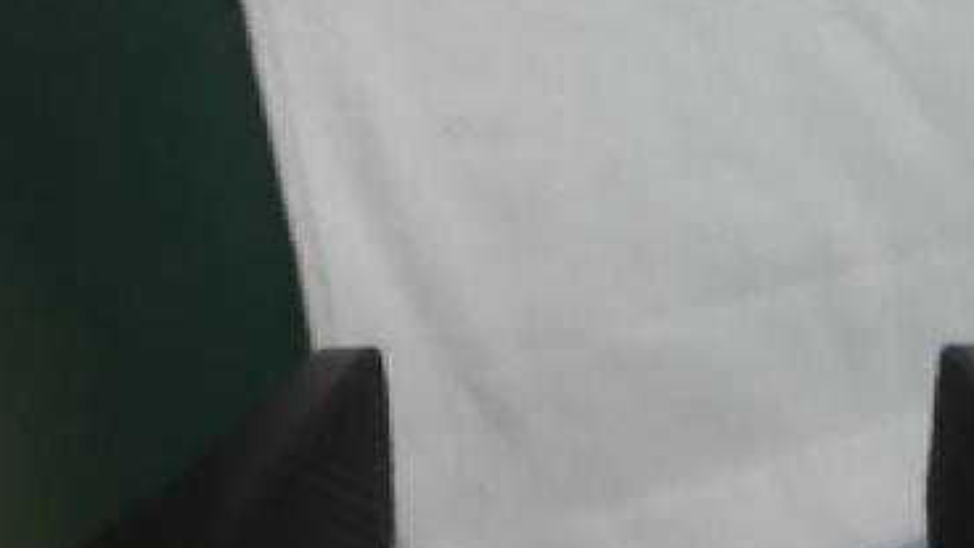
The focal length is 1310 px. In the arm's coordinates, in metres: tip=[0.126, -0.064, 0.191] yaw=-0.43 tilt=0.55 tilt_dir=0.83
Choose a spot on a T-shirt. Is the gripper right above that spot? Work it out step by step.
T-shirt: pixel (829, 1)
Going straight down, the gripper lands at: (551, 373)
Offset right in the picture ~ 0.056 m
Offset up in the picture ~ 0.070 m
Picture right, in the arm's axes = (cos(yaw), sin(yaw)) = (cos(-0.43), sin(-0.43)) = (0.909, -0.417)
Picture up, in the arm's axes = (-sin(yaw), cos(yaw)) = (0.417, 0.909)
Move = offset right * picture right + offset up * picture up = 0.056 * (0.909, -0.417) + 0.070 * (0.417, 0.909) = (0.080, 0.040) m
New position = tip + move = (0.126, -0.064) + (0.080, 0.040) = (0.206, -0.024) m
Length of the move = sqrt(0.080**2 + 0.040**2) = 0.089 m
Lined up (within 0.02 m)? 0.089 >= 0.02, so no
